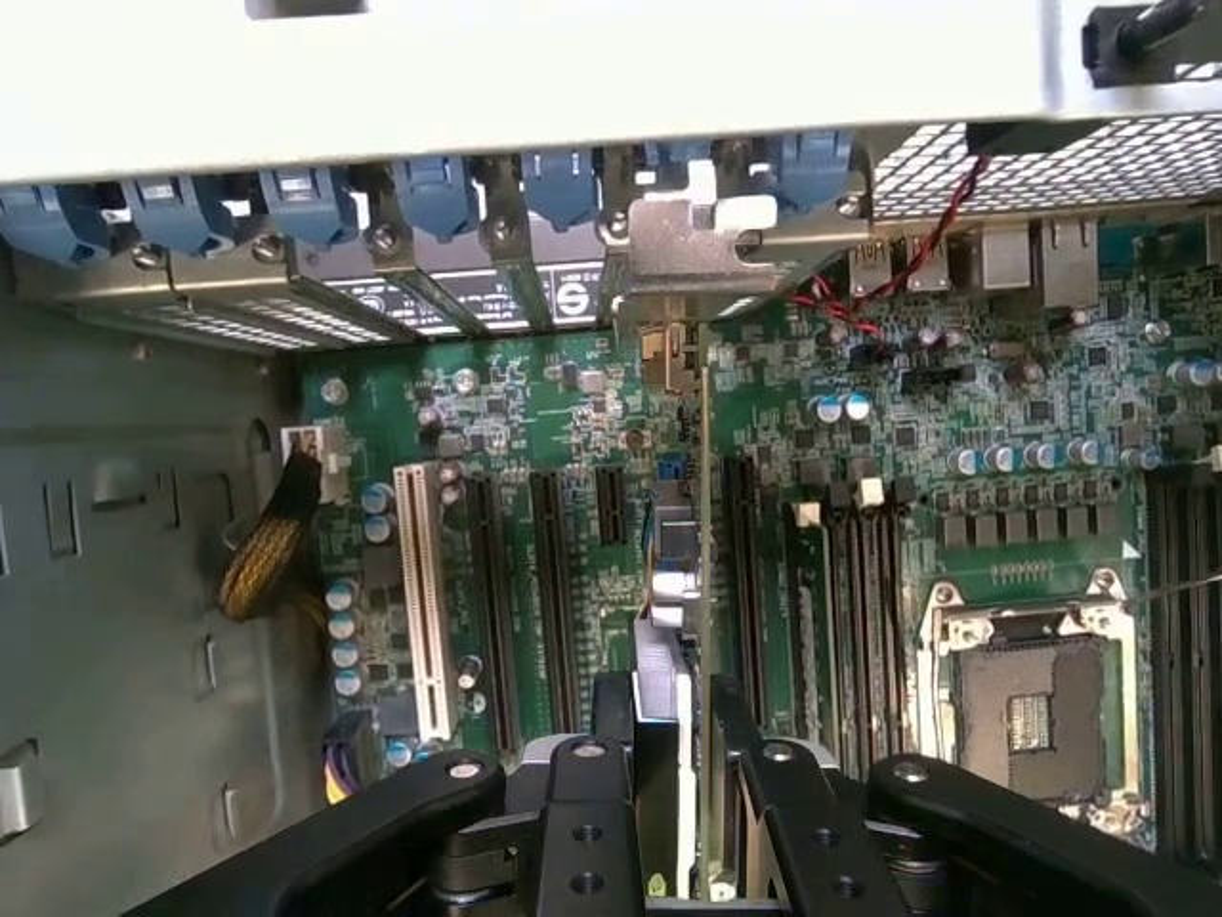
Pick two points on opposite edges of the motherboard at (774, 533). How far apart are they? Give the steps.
Real span ≈ 28.8 cm
Edges: (319, 533), (1190, 533)
Span in the image = 1190 − 319 = 871 px
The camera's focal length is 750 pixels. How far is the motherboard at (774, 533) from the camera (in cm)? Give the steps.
Distance = focal length × real span ÷ span in the image = 750 × 28.8 ÷ 871 = 24.8 cm
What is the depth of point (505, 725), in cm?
24.4
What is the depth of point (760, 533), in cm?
24.5
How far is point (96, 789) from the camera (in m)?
0.142
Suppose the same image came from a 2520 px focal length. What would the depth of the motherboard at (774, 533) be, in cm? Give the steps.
Distance = focal length × real span ÷ span in the image = 2520 × 28.8 ÷ 871 = 83.3 cm
